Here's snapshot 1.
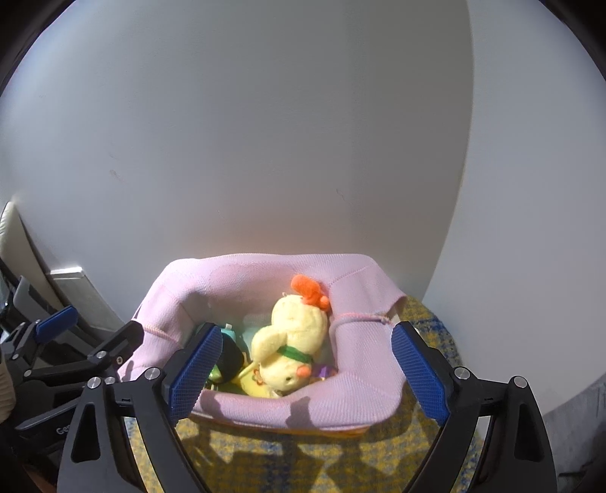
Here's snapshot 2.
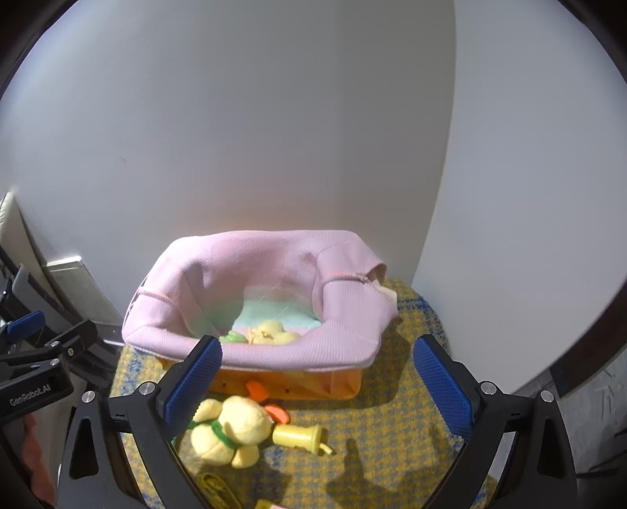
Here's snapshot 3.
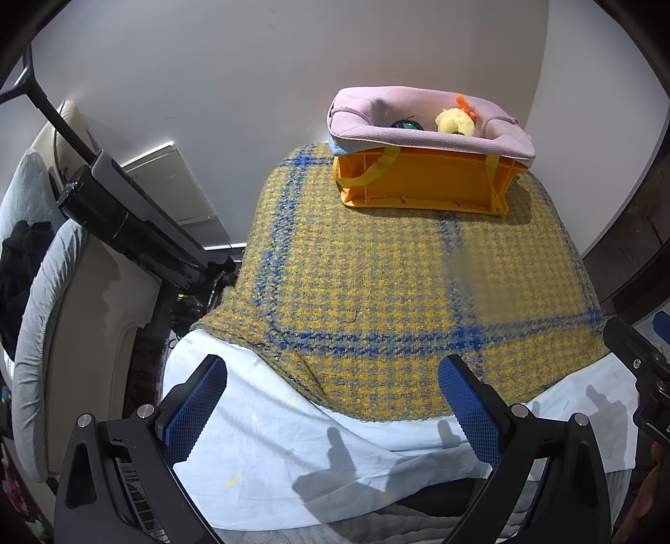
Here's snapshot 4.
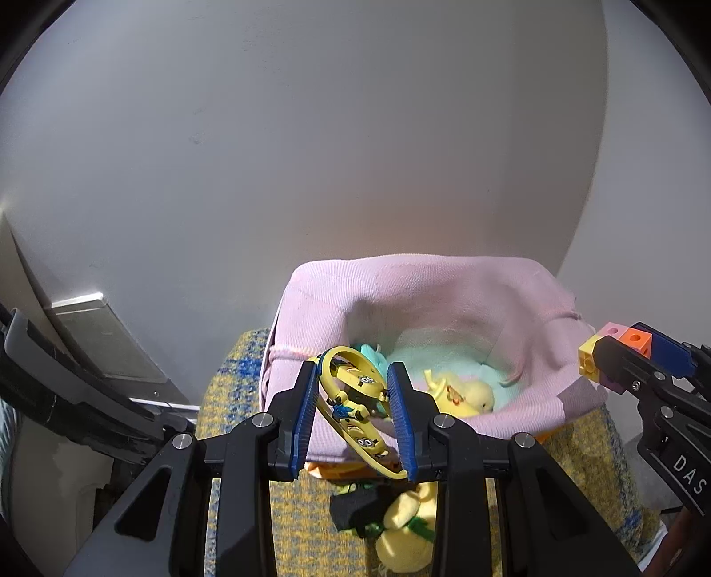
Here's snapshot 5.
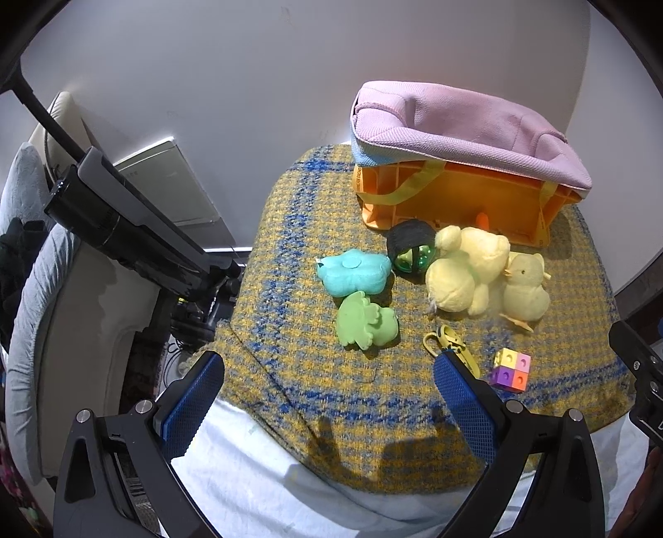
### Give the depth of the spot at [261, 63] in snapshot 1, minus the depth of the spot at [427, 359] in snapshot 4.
-12.0 centimetres.

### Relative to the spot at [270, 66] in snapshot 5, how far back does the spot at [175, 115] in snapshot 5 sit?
8.0 centimetres.

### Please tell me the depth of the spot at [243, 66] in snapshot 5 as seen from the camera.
40.2 centimetres.

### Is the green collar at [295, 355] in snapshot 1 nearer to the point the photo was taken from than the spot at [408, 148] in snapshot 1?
Yes.

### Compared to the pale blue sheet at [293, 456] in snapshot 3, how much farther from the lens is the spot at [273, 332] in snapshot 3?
8.5 centimetres.

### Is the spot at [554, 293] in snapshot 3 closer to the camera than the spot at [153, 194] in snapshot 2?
Yes.

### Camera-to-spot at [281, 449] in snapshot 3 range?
23.4 centimetres.

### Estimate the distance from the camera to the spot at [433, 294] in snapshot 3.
32.7 centimetres.

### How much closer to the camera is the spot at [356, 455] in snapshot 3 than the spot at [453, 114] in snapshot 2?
5.2 centimetres.

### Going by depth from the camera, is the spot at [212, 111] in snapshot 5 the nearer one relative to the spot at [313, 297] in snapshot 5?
No.

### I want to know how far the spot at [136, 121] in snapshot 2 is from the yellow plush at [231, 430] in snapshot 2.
48.7 centimetres.

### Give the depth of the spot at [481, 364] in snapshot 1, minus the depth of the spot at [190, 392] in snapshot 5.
17.1 centimetres.

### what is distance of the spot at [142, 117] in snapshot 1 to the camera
22.7 centimetres.

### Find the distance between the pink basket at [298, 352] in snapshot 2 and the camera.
20.4 centimetres.

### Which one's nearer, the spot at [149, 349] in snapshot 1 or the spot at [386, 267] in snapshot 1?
The spot at [149, 349] in snapshot 1.

